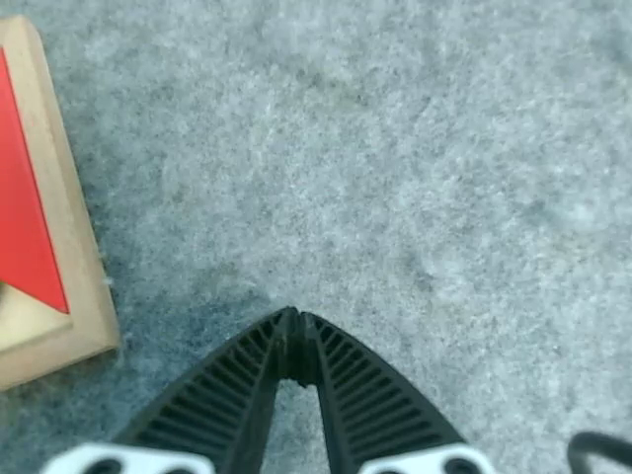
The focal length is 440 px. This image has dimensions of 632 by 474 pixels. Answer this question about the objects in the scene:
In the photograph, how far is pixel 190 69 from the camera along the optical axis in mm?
154

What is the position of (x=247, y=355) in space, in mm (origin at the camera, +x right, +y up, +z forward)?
(-19, -27, 104)

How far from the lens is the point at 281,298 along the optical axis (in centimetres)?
13.8

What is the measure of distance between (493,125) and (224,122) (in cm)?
8.7

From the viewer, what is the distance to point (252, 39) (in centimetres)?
15.3

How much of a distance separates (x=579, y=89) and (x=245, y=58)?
10.8 cm

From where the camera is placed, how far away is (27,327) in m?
0.138

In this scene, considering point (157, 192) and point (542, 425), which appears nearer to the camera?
point (542, 425)

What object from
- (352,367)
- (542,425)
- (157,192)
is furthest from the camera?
(157,192)

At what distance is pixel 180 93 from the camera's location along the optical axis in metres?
0.153

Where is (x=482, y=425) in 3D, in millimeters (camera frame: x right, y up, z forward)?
(44, -53, 127)

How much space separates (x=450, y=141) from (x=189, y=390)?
0.337 ft

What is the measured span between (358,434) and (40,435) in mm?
115

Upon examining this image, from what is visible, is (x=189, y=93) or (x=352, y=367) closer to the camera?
(x=352, y=367)

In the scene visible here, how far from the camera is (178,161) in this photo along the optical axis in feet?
0.489

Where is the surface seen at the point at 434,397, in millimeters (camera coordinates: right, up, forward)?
(31, -47, 130)

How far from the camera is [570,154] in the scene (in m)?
0.136

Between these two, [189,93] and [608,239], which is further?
[189,93]

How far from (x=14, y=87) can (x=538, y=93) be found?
6.77 inches

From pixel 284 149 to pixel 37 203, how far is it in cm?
8.1

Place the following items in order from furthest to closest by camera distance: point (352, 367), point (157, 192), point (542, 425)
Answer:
point (157, 192) > point (542, 425) > point (352, 367)

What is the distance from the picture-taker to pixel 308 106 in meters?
0.147

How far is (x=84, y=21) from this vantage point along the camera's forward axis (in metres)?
0.162
